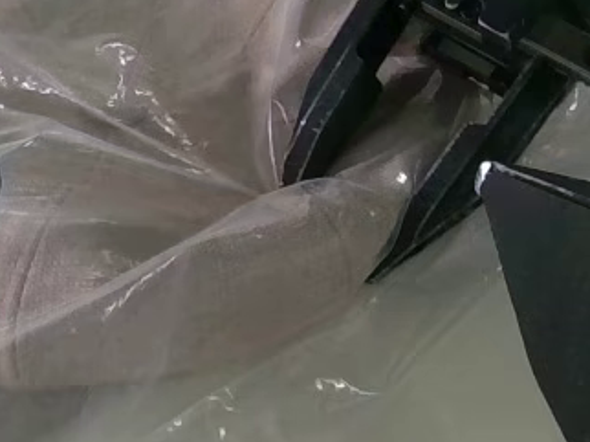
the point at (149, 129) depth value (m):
0.200
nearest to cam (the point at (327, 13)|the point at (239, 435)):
point at (239, 435)
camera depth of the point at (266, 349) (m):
0.166
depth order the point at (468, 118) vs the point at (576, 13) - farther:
point at (468, 118)
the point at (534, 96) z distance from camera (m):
0.180
